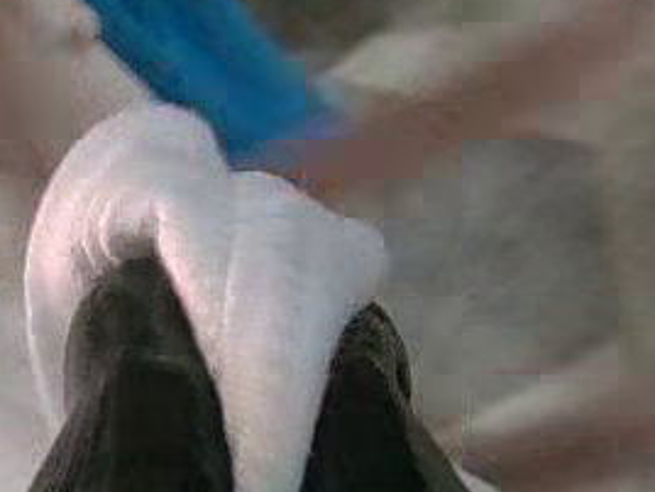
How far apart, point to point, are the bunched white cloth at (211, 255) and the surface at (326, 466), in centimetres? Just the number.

2.0

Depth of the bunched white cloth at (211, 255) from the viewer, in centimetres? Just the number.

7.7

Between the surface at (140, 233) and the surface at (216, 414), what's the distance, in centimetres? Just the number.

2.4

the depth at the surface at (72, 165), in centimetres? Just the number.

9.9

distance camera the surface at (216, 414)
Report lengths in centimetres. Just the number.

6.7

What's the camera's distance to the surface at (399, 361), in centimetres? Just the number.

7.8

